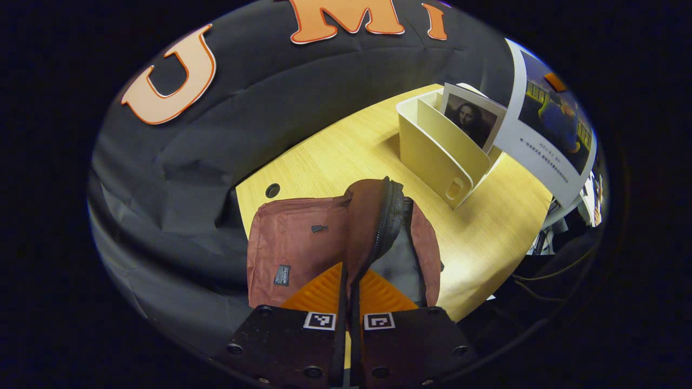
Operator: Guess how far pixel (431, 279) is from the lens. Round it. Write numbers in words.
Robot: Twenty-six centimetres
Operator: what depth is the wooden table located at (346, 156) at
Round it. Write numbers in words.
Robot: Fifty-two centimetres
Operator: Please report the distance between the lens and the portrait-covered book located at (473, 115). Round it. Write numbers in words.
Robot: Twenty-seven centimetres
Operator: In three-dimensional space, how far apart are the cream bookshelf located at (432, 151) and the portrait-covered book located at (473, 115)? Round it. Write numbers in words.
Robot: Sixteen centimetres
